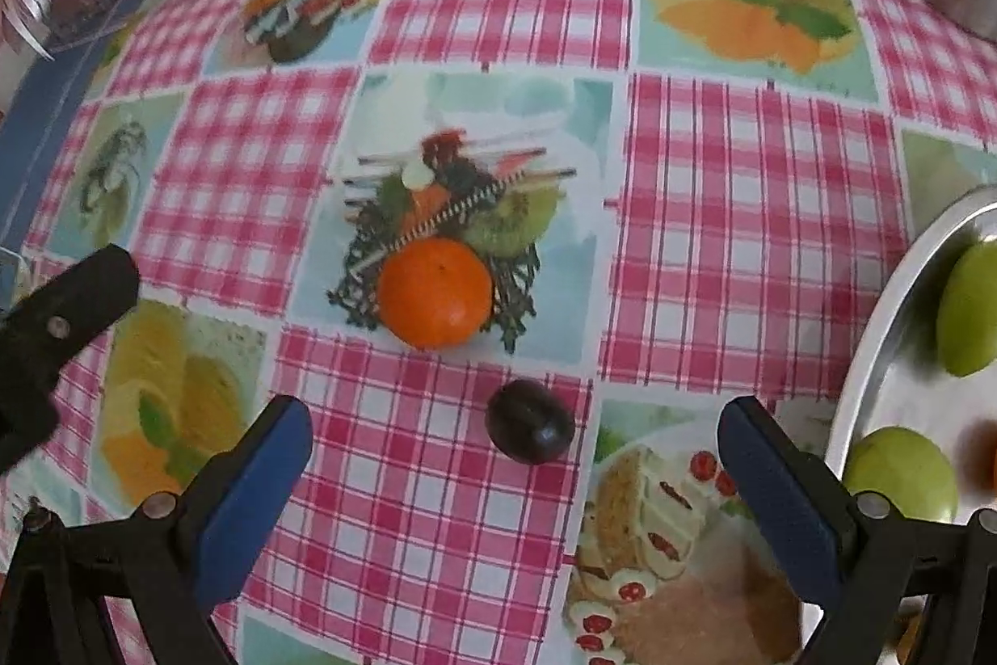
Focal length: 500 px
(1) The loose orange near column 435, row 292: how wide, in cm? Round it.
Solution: 4 centimetres
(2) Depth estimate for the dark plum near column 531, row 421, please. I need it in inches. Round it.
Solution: 5 inches
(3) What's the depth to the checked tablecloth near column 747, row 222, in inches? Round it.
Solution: 6 inches
